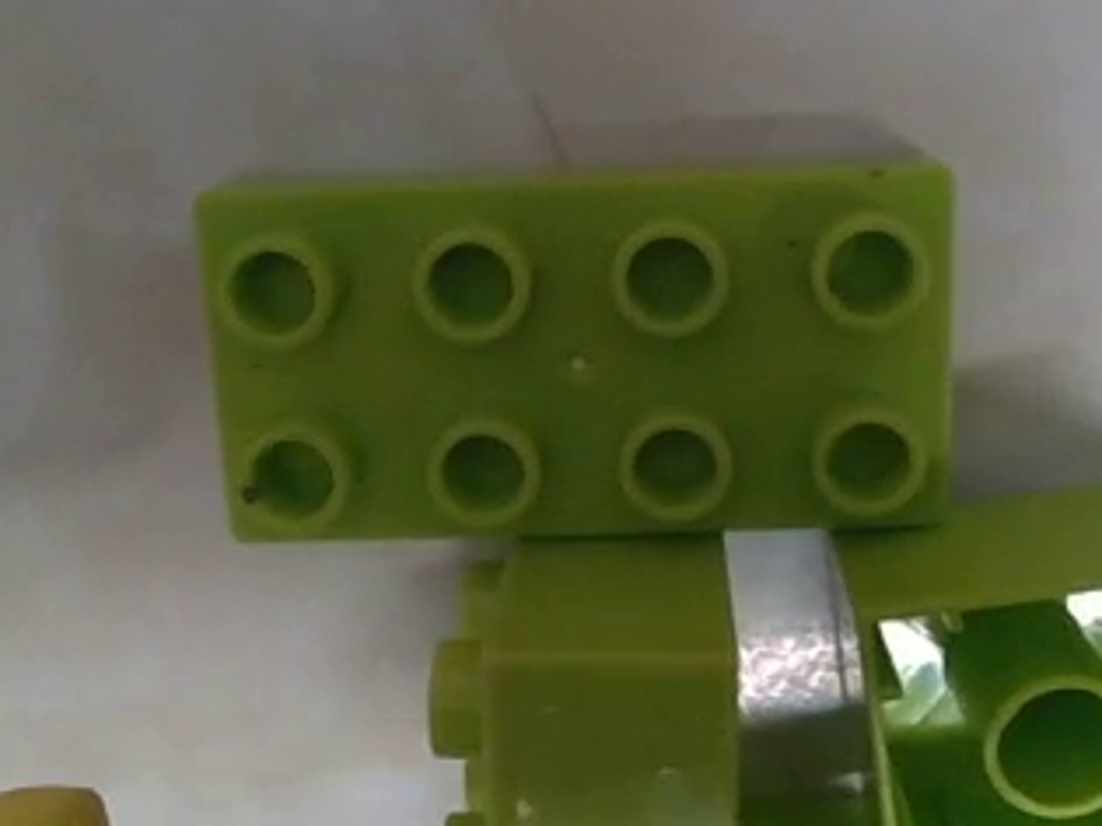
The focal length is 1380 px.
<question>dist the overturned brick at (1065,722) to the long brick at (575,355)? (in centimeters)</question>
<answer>About 5.1 centimeters</answer>
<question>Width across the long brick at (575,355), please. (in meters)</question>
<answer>About 0.031 meters</answer>
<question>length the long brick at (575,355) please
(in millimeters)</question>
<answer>About 62 millimeters</answer>
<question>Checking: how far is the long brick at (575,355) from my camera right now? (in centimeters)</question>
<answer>About 11.5 centimeters</answer>
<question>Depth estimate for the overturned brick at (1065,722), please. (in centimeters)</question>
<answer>About 11.5 centimeters</answer>
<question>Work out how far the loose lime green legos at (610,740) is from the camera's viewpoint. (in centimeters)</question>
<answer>About 10.2 centimeters</answer>
